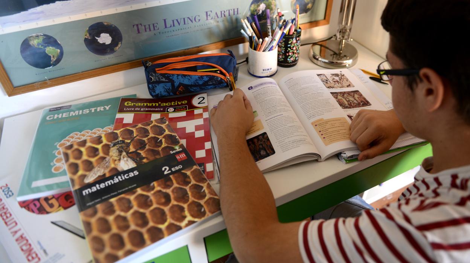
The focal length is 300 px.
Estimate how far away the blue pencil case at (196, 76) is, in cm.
94.5
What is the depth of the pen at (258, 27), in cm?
102.0
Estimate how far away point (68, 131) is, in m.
0.822
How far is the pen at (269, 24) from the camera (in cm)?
102.8
